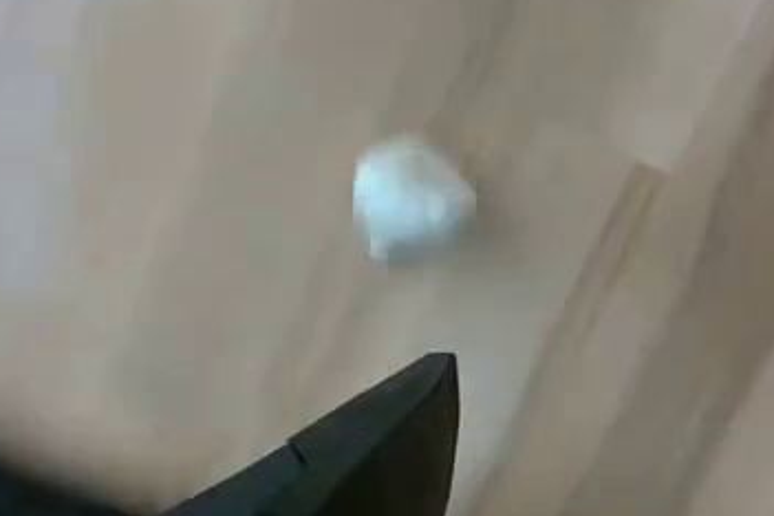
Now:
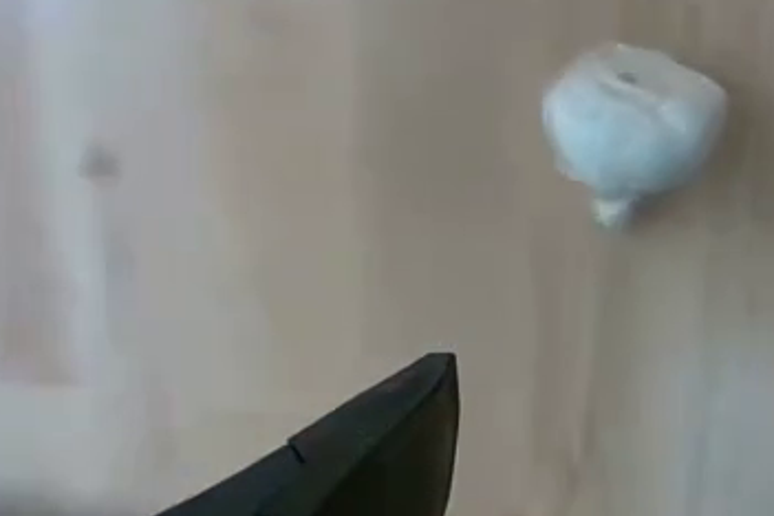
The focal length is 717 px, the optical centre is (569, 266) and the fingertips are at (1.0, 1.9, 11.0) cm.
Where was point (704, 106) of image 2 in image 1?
[458, 201]
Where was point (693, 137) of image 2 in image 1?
[446, 225]
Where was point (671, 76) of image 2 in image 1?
[445, 176]
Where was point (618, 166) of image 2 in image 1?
[394, 227]
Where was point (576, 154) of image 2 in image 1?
[366, 208]
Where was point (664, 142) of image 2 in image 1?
[427, 222]
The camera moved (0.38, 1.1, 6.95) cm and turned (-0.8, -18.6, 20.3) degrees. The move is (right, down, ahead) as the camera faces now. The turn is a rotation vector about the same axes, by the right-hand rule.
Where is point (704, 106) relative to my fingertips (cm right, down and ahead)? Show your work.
In image 1: (458, 201)
Lens distortion: small
Corrected for the turn = (458, 201) rotated by (0.8, 18.6, -20.3) degrees = (670, 193)
Parallax in y = 193 - 106 = 87 px
Pixels from centre = 193 - 266 = -73 px
Depth = (focal length * move down - pixels from centre * move ahead) / parallax = (717 * 1.1 - (-73) * 6.95) / 87 = (788.7 - (-507.35)) / 87 = 1296.05 / 87 = 14.9 cm
Right of the camera = (x - centre x) * depth / focal length = (704 - 569) * 14.9 / 717 = 2.8 cm
Down from the camera = (y - centre y) * depth / focal length = (106 - 266) * 14.9 / 717 = -3.3 cm
Offset = (right, down, depth) - fingertips = (2.8, -3.3, 14.9) - (1.0, 1.9, 11.0) = (1.8, -5.2, 3.9) cm
Between the fingers? no
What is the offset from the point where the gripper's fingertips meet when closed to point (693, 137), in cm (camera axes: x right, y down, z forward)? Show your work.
In image 1: (446, 225)
Lens distortion: small
Corrected for the turn = (446, 225) rotated by (0.8, 18.6, -20.3) degrees = (668, 219)
Parallax in y = 219 - 137 = 82 px
Pixels from centre = 219 - 266 = -47 px
Depth = (focal length * move down - pixels from centre * move ahead) / parallax = (717 * 1.1 - (-47) * 6.95) / 82 = (788.7 - (-326.65)) / 82 = 1115.35 / 82 = 13.6 cm
Right of the camera = (x - centre x) * depth / focal length = (693 - 569) * 13.6 / 717 = 2.4 cm
Down from the camera = (y - centre y) * depth / focal length = (137 - 266) * 13.6 / 717 = -2.4 cm
Offset = (right, down, depth) - fingertips = (2.4, -2.4, 13.6) - (1.0, 1.9, 11.0) = (1.4, -4.3, 2.6) cm
Between the fingers? no
